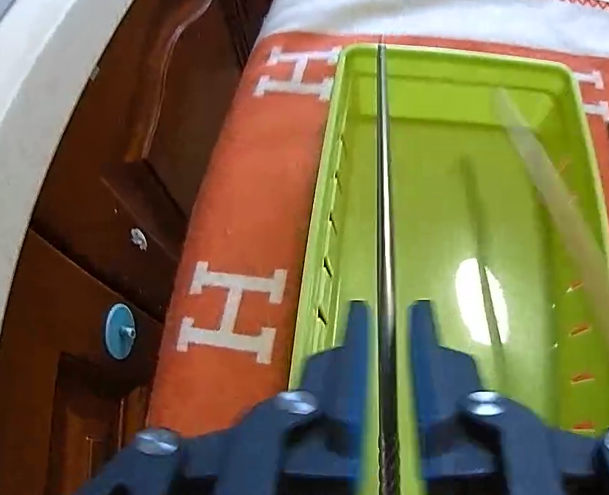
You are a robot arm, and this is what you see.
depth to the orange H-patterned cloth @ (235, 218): 9 in
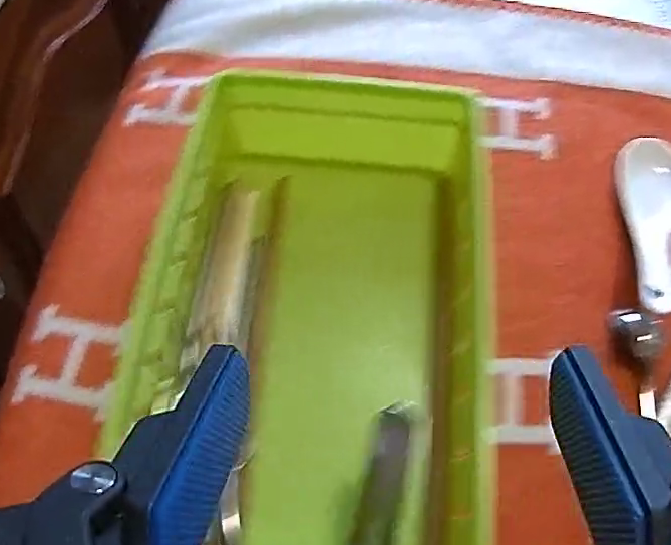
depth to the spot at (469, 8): 14 in
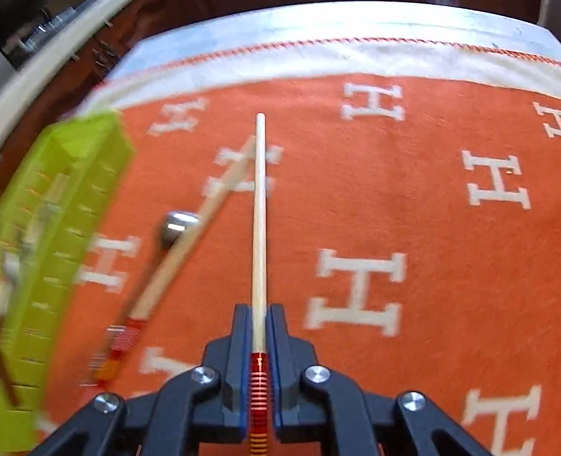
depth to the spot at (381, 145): 8 in
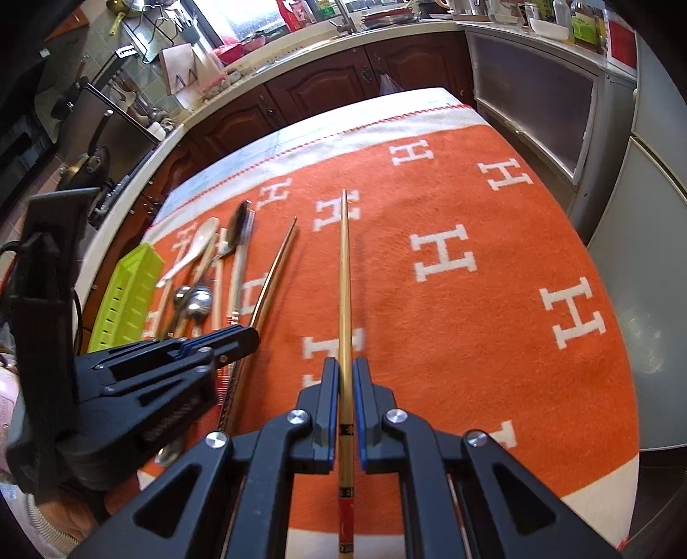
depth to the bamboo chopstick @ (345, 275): 6 in
